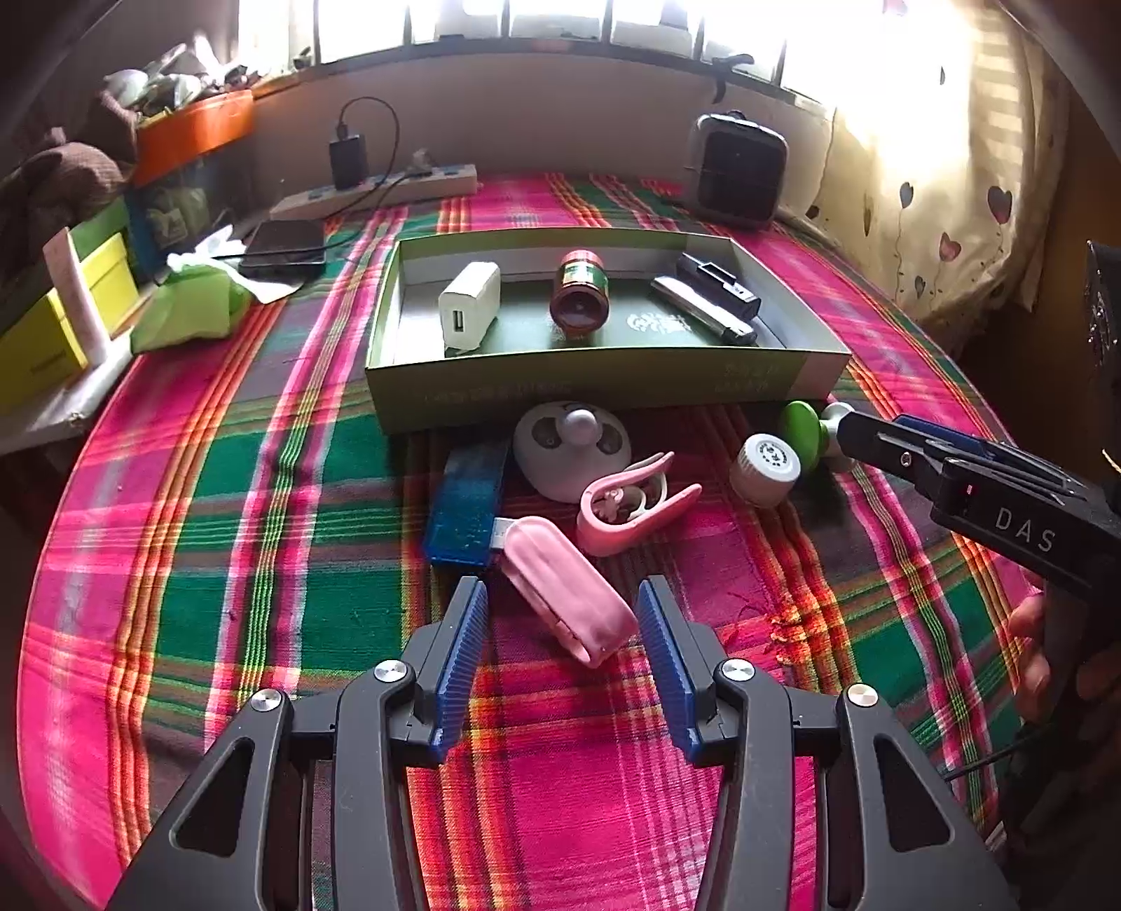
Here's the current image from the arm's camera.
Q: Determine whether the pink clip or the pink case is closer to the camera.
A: the pink case
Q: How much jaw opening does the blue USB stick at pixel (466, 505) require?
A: 2.3 cm
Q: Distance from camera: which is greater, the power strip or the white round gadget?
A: the power strip
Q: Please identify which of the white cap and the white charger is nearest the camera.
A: the white cap
